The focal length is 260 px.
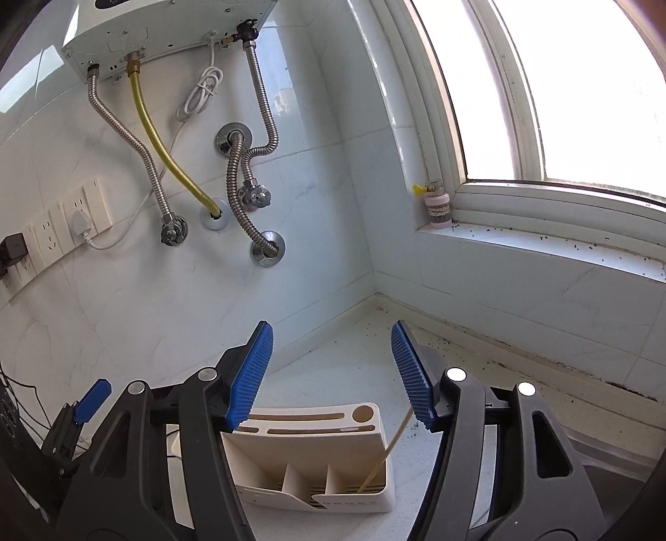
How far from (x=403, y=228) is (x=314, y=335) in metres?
0.295

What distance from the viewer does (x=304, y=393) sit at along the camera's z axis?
43.3cm

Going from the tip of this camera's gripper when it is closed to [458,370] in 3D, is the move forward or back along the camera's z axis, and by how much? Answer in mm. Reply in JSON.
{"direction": "back", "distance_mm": 54}

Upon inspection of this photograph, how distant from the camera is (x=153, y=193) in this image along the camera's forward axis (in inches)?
13.06

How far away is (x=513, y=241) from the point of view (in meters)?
0.296

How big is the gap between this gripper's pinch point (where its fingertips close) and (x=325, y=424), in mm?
122

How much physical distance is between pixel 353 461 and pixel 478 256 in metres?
0.323

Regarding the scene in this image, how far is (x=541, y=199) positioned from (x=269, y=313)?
520 mm

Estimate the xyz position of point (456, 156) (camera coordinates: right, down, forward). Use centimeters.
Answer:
(21.7, -18.3, 37.7)

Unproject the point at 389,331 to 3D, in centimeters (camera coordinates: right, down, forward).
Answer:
(12.7, 15.0, 53.3)

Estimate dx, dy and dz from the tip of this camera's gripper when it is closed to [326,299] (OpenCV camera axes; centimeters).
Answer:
(-1.2, 4.2, 42.4)

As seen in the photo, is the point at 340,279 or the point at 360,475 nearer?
the point at 360,475

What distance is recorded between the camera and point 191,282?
1.304 ft

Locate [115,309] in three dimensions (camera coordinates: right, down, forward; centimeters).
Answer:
(-37.9, 8.3, 32.3)

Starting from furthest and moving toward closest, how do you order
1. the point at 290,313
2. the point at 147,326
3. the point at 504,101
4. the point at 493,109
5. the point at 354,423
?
the point at 290,313 → the point at 147,326 → the point at 493,109 → the point at 504,101 → the point at 354,423

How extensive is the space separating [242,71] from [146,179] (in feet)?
0.848

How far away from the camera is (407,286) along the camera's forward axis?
522 mm

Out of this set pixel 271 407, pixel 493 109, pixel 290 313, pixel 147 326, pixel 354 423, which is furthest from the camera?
pixel 290 313

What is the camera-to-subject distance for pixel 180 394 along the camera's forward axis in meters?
0.063

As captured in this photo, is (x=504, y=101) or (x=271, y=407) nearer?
(x=504, y=101)

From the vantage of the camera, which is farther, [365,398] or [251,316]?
[251,316]

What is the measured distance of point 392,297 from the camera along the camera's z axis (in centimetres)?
58.6

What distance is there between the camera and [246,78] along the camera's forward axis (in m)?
0.361

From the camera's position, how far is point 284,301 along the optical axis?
19.76 inches

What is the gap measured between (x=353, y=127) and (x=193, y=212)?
333 mm

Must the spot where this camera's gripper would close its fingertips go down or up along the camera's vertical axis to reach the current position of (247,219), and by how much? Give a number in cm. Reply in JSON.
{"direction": "up", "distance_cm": 9.9}

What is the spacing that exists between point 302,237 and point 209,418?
1.469ft
